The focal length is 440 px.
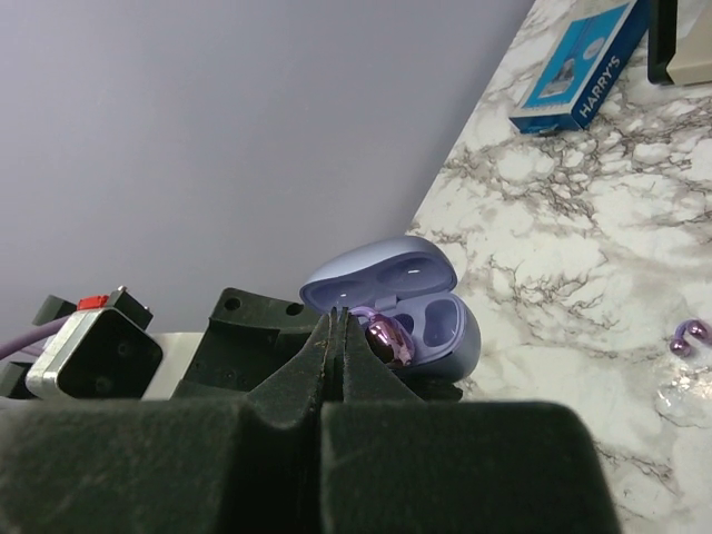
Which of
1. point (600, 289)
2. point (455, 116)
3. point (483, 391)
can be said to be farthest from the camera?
point (455, 116)

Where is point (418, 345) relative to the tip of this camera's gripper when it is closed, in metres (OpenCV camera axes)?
(0.027, 0.007, 0.002)

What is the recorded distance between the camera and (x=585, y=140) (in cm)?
50.2

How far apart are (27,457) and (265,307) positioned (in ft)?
0.596

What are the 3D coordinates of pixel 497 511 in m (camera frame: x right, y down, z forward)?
(0.009, 0.016, 0.029)

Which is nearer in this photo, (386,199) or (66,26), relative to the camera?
(66,26)

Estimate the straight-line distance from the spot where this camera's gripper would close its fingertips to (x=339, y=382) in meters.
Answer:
0.058

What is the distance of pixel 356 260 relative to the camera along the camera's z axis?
15.7 cm

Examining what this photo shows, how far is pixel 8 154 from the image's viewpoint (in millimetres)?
587

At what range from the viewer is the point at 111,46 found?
599 mm

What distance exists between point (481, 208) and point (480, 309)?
165 millimetres

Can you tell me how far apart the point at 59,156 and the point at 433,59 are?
1.993 ft

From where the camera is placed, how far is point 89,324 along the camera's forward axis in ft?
0.627

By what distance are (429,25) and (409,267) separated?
0.731 meters

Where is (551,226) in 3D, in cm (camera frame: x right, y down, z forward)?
(21.6, -4.8, 48.9)

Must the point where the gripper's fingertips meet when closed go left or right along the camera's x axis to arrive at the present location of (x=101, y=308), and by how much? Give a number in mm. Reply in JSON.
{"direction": "left", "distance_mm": 113}

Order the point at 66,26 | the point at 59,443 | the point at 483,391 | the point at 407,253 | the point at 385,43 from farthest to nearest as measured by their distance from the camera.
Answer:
the point at 385,43 > the point at 66,26 > the point at 483,391 > the point at 407,253 > the point at 59,443

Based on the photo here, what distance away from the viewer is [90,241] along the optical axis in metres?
0.642

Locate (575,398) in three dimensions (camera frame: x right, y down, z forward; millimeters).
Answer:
(186, 111, 373)

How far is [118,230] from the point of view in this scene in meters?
0.652

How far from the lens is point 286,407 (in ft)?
0.250

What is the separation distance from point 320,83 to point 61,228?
44.8 cm

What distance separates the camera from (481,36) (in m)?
0.778

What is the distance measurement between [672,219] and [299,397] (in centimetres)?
41.0

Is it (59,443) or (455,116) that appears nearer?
(59,443)

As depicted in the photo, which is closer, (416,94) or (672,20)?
(672,20)

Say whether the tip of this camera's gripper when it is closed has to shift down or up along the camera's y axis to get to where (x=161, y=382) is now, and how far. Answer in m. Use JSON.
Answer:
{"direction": "down", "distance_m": 0.035}
